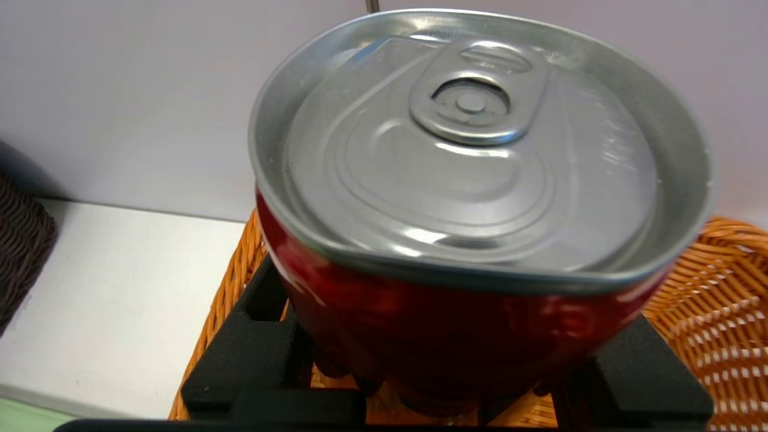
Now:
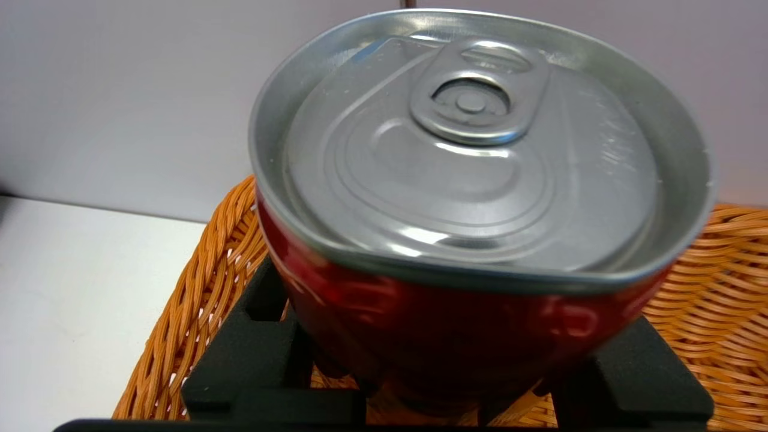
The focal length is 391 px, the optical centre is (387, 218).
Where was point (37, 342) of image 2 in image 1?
[110, 319]
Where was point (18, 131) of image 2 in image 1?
[95, 151]
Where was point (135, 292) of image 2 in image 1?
[185, 279]
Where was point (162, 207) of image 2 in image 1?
[203, 209]
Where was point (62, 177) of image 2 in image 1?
[121, 186]
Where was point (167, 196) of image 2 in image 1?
[209, 200]
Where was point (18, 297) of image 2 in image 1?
[89, 284]
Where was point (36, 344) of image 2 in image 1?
[109, 321]
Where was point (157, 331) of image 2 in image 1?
[228, 302]
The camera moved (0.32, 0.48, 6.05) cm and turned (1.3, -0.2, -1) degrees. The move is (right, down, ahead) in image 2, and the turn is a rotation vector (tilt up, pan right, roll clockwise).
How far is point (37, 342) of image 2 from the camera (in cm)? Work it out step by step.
Match in image 1: (110, 319)
Lens distortion: small
With the camera's turn undone = (110, 319) rotated by (-1.3, 0.2, 1) degrees = (109, 323)
Disparity in x = 109 − 37 = 72 px
Pixels from centre = 109 − 387 = -278 px
Depth = (focal length × move right − pixels from centre × move ahead) / disparity = (391 × 0.32 − (-278) × 6.05) / 72 = (125.12 − (-1681.9)) / 72 = 1807.02 / 72 = 25.1 cm
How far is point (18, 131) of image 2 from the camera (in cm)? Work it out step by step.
Match in image 1: (95, 151)
Lens distortion: small
With the camera's turn undone = (95, 151) rotated by (-1.3, 0.2, 1) degrees = (99, 155)
Disparity in x = 99 − 18 = 81 px
Pixels from centre = 99 − 387 = -288 px
Depth = (focal length × move right − pixels from centre × move ahead) / disparity = (391 × 0.32 − (-288) × 6.05) / 81 = (125.12 − (-1742.4)) / 81 = 1867.52 / 81 = 23.1 cm
